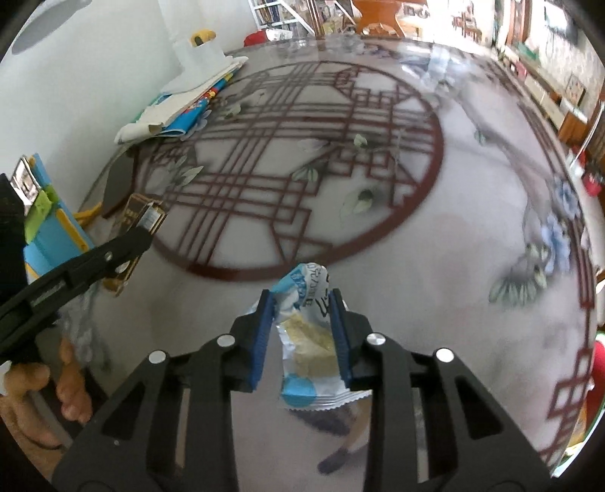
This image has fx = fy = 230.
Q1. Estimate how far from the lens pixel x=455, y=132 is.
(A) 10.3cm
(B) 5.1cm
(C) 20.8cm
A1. C

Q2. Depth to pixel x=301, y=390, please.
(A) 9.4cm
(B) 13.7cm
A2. A

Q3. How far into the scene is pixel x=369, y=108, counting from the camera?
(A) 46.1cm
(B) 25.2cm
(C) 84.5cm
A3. B

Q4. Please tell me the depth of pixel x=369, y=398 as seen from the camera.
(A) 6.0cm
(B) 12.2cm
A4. B

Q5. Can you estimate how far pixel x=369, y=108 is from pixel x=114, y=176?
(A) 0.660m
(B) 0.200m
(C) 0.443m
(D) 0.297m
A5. C

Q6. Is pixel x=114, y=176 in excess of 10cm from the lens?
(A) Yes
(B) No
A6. A

